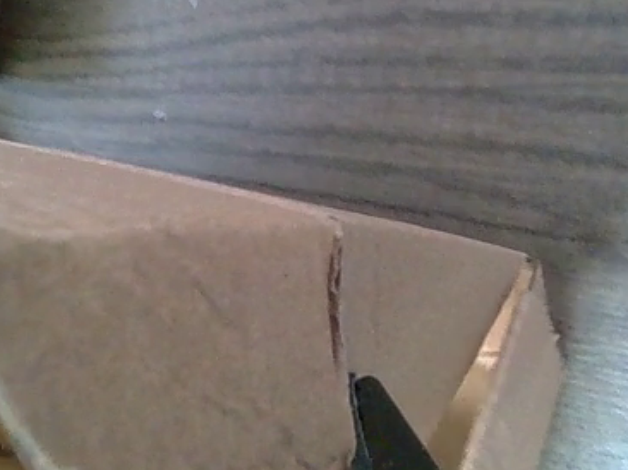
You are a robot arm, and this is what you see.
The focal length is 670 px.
- Depth estimate for the spot at pixel column 369, row 393, please. Answer in metres. Return JSON.
- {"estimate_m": 0.086}
- Taking depth into account, what's the distance between the spot at pixel column 349, row 117 and the spot at pixel column 222, row 326? Answer in metres. Return JSON.
- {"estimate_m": 0.168}
- From where this photo was taken, how far away is the spot at pixel column 182, row 381? Answer in metres. Return JSON.
- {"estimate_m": 0.058}
